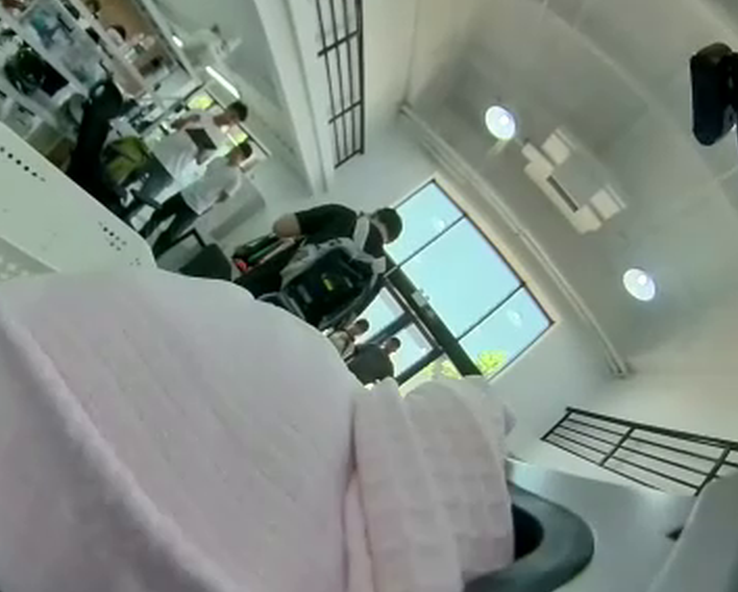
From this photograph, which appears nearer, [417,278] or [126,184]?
[126,184]

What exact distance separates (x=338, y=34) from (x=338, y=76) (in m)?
0.66

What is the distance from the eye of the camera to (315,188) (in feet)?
18.54

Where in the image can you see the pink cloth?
[242,557]

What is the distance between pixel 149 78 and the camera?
204.3 cm

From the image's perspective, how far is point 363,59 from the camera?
4.00 metres

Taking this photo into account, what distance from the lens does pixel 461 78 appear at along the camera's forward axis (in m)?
5.47

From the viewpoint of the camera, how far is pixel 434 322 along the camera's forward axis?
5.78m

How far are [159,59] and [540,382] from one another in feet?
23.31

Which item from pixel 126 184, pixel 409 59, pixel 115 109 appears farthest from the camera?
pixel 409 59

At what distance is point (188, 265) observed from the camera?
87.08 inches

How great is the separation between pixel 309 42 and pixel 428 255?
13.453 ft

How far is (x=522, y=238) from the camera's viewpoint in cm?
553.2

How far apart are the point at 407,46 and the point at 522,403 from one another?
6.22 metres

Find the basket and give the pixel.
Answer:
(21, 232)

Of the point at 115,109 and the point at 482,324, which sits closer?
the point at 115,109

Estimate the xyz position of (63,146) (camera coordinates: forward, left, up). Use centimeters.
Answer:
(195.3, 284.0, 152.1)

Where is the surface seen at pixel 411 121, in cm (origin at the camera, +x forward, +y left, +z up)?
(588.7, -95.6, 337.4)

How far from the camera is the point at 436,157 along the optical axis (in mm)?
6002
